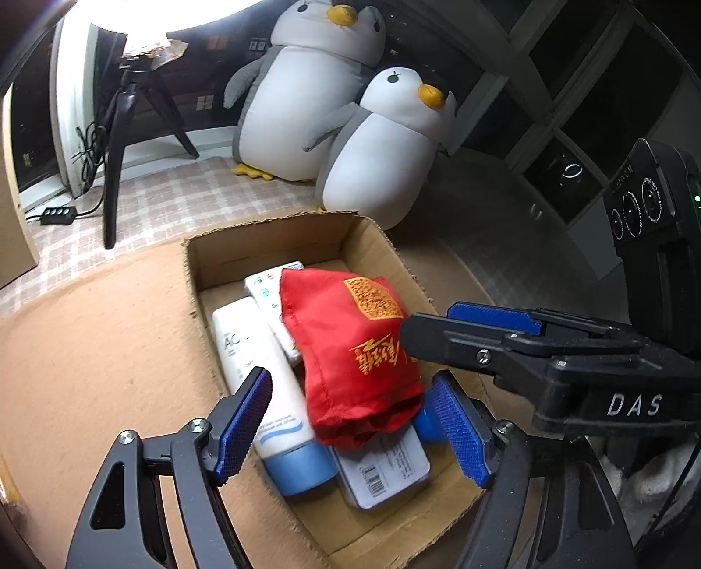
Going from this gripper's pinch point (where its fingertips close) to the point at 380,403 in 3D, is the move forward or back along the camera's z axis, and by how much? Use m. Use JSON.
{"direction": "forward", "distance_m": 0.021}

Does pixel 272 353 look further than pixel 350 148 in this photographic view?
No

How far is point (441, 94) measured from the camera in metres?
0.189

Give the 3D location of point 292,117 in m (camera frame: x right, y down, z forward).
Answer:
(-0.070, -0.208, 0.257)

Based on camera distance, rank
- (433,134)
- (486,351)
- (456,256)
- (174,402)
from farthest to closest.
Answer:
(456,256) > (433,134) > (174,402) > (486,351)

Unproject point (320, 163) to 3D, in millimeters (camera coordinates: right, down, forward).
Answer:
(-40, -169, 314)

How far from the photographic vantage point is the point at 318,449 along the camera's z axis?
14.9 centimetres

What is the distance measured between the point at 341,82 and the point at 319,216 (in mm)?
182

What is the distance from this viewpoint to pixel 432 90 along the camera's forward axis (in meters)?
0.185

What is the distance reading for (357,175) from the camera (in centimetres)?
25.3

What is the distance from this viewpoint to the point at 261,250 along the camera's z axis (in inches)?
8.66

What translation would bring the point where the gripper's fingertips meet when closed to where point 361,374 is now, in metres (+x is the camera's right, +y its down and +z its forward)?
(0.005, 0.010, 0.017)

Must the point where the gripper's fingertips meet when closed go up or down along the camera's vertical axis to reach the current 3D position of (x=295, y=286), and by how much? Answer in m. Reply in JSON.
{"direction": "up", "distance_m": 0.040}

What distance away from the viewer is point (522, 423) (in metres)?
0.267

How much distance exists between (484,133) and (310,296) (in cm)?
100.4

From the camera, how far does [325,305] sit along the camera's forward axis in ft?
0.553

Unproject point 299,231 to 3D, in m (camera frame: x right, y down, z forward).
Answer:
(-0.047, -0.056, 0.229)

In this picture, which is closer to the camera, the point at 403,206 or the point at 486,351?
the point at 486,351

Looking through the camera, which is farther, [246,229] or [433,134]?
[433,134]

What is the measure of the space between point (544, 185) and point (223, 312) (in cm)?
150.8

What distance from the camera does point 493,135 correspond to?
81.4 cm

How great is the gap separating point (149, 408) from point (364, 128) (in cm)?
30.8

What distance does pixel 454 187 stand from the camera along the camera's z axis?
0.573m

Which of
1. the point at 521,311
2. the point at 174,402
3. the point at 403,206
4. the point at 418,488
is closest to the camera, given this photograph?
the point at 521,311

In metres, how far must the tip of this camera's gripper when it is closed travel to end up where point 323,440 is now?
0.054

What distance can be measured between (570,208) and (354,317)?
1.446m

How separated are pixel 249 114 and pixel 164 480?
0.388m
